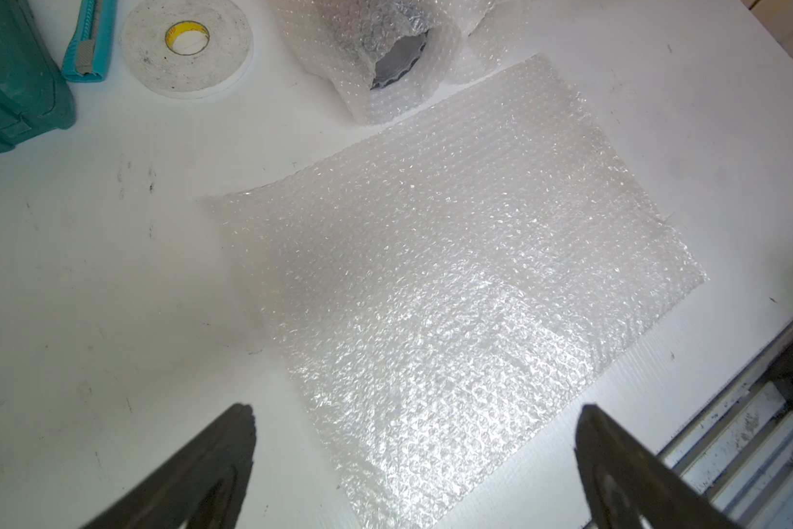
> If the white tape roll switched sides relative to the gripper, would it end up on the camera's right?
yes
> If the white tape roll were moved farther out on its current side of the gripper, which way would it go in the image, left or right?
left
